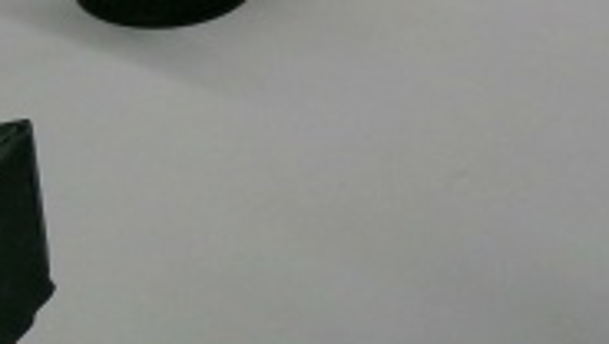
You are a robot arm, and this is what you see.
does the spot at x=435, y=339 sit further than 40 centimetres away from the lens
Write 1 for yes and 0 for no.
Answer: 0
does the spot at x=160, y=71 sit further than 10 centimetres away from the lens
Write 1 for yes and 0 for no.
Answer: 1
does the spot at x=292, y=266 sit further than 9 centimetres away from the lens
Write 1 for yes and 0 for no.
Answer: 1
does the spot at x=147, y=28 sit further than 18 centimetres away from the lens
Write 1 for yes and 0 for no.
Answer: 1
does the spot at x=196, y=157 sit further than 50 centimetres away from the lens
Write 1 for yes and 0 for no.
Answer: 0
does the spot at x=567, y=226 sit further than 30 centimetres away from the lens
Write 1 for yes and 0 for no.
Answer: 0
